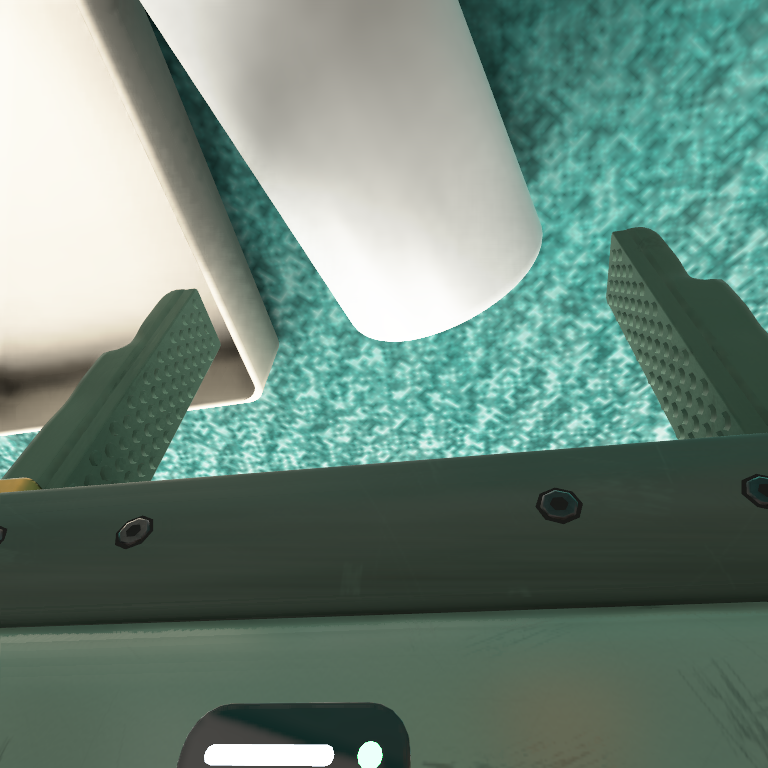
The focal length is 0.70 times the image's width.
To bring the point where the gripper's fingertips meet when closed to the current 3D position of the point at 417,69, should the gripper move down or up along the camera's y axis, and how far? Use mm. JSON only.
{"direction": "up", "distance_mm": 42}

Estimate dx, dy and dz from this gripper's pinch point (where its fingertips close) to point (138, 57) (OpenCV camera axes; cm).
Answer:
(-7.2, -6.6, 0.1)

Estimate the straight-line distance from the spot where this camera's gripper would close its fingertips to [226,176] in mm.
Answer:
86

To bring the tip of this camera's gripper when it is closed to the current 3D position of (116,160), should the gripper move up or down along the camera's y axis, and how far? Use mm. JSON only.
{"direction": "up", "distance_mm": 52}

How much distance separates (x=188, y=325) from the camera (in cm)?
14.6

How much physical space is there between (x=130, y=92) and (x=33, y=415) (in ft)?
0.50

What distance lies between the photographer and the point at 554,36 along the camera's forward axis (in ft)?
0.53

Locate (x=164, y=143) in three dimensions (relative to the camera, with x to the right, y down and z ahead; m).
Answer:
(-0.064, -0.070, 0.159)

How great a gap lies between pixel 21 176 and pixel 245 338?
9.7cm

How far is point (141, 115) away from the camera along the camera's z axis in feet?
0.49

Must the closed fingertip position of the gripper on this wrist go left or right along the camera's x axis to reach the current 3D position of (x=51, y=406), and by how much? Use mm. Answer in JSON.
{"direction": "left", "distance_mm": 148}

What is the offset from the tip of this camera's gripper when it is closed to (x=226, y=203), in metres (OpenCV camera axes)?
(-0.061, -0.040, 0.047)

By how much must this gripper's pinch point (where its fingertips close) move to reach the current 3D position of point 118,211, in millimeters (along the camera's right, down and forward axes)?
(-101, -38, 48)

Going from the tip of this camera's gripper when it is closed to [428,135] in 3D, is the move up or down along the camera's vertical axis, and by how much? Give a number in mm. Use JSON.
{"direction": "up", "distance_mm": 31}

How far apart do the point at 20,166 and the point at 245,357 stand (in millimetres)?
102

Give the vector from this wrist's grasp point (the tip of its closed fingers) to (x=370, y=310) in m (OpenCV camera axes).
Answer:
(-0.008, 0.005, 0.001)

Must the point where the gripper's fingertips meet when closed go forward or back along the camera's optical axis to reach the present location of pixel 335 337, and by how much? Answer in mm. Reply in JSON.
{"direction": "forward", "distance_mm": 81}

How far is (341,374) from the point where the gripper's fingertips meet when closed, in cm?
9.9

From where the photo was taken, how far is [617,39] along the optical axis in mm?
160

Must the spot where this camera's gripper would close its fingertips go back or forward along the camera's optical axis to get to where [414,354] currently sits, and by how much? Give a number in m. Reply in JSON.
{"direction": "forward", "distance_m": 0.084}
